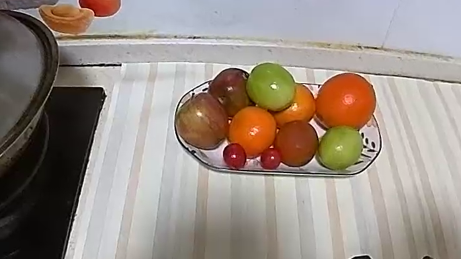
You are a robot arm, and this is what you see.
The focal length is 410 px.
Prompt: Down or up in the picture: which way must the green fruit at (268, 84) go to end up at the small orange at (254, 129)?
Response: down

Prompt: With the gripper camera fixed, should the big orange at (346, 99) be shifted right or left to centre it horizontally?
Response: left

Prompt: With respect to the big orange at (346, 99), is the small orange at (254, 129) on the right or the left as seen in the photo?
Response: left

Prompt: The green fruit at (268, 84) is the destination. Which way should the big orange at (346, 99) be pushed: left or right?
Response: left

